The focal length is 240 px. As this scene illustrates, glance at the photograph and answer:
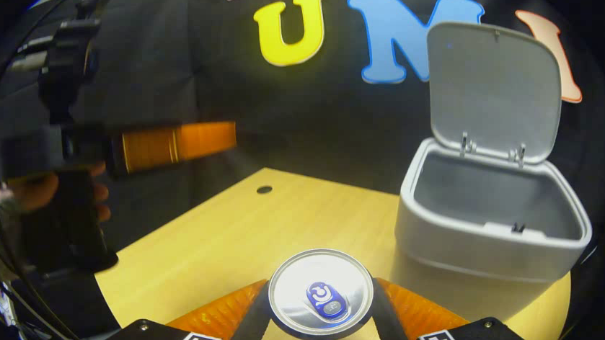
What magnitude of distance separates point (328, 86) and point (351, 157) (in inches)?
9.51

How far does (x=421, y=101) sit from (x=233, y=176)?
79.2cm

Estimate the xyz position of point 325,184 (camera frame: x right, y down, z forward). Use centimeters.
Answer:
(7.2, 5.0, 72.2)

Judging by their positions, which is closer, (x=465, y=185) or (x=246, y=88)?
(x=465, y=185)

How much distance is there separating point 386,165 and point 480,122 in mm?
387

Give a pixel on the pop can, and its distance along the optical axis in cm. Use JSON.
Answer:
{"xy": [321, 293], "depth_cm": 11.8}

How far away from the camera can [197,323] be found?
81mm

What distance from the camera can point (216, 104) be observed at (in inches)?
33.35

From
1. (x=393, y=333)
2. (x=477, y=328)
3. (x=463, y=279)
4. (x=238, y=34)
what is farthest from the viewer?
(x=238, y=34)

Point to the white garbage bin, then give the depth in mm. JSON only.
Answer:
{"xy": [485, 243], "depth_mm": 113}

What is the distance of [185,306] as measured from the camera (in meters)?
0.331

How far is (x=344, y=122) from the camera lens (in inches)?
24.40

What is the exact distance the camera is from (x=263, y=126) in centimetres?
79.3

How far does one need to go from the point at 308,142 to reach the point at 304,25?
418 millimetres

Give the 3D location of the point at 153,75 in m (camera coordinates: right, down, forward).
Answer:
(-0.719, -0.525, 0.849)

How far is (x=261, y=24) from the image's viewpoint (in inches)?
24.16

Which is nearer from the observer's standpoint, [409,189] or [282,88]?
[409,189]

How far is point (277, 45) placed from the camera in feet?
2.047

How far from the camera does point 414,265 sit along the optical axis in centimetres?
16.1
